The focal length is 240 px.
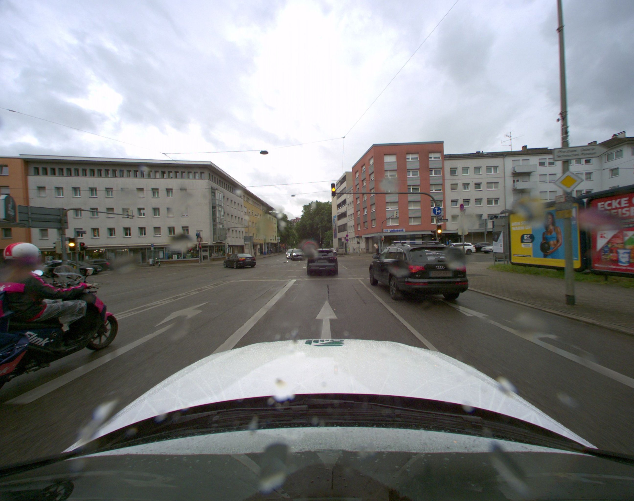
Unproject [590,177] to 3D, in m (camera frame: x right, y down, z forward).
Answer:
(46.85, -12.31, 41.25)

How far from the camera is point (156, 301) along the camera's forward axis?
7.55 m

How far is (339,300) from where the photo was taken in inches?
284

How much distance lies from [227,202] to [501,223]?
4335cm

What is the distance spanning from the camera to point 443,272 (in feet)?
20.1

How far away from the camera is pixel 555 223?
32.9 ft

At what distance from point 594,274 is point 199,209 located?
1644 inches

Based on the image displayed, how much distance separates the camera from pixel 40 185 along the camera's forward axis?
33.3m

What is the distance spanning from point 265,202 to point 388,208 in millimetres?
41629

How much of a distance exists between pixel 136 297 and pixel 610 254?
16.7 m

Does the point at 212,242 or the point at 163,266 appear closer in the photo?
the point at 163,266

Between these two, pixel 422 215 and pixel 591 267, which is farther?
pixel 422 215

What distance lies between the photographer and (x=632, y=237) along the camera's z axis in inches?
293

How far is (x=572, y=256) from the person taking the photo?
9413 mm

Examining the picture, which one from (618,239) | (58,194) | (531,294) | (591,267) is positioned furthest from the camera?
(58,194)

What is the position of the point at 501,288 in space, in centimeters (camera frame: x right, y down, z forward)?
(649, 138, 854)

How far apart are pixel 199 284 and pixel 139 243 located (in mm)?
32648

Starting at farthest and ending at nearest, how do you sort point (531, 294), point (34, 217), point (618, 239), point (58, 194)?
point (58, 194) > point (34, 217) > point (618, 239) > point (531, 294)

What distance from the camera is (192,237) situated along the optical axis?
3740cm

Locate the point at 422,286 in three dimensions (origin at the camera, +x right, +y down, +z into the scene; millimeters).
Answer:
(2373, 867, 5559)

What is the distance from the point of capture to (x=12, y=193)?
3235cm

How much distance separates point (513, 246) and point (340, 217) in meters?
54.9

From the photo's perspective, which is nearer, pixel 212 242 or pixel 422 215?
pixel 212 242
